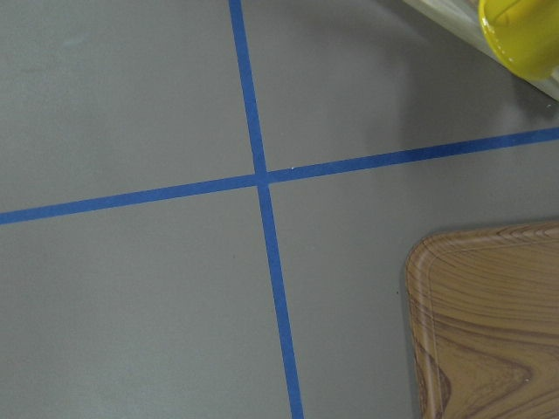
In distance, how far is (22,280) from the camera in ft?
1.160

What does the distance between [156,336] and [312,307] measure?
136 mm

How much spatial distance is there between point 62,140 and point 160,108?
9.0 cm

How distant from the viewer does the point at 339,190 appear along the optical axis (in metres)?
0.338

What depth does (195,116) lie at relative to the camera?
1.128 ft

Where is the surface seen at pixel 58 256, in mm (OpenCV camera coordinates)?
(-192, 39, 352)

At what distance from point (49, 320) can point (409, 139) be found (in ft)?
1.132

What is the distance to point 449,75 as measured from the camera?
33.1 centimetres

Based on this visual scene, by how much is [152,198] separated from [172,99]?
86 millimetres

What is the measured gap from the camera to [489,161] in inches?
13.03

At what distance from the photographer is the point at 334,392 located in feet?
1.114

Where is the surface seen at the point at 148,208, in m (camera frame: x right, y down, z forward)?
(-0.112, -0.003, 0.347)

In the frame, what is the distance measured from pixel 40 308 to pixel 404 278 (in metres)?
0.313

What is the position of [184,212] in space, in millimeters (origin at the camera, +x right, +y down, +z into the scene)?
(-81, 1, 345)

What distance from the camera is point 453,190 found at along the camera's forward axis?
1.092 ft

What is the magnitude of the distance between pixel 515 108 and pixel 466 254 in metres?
0.126

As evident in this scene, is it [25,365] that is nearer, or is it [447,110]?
[447,110]

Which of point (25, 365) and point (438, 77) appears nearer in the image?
point (438, 77)

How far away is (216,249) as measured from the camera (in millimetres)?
344

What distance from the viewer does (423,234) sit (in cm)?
33.5

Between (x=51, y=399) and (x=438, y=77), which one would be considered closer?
(x=438, y=77)
